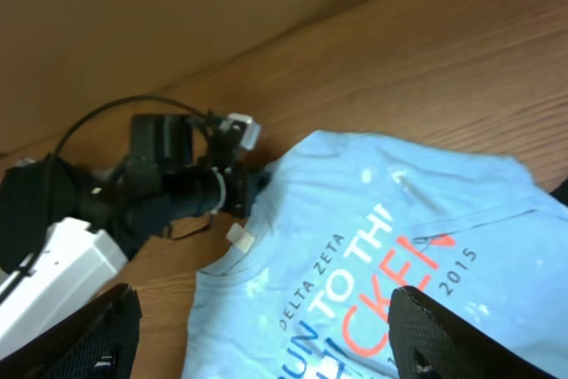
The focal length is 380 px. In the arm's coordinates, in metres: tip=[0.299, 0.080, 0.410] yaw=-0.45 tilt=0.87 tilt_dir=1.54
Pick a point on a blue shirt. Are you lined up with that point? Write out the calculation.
Blue shirt: at (388, 213)
Going straight down, the gripper lands at: (416, 302)
Offset right in the image ~ -0.023 m
Offset up in the image ~ 0.111 m
Image right, in the arm's axes = (cos(yaw), sin(yaw)) = (cos(-0.45), sin(-0.45)) = (0.900, -0.435)
Image up, in the arm's axes = (-sin(yaw), cos(yaw)) = (0.435, 0.900)
Move = offset right * image right + offset up * image up = -0.023 * (0.900, -0.435) + 0.111 * (0.435, 0.900) = (0.028, 0.110) m
New position = tip + move = (0.299, 0.080) + (0.028, 0.110) = (0.327, 0.190) m
Distance to move = sqrt(0.028**2 + 0.110**2) = 0.114 m
Lined up (within 0.02 m)? 0.114 >= 0.02, so no
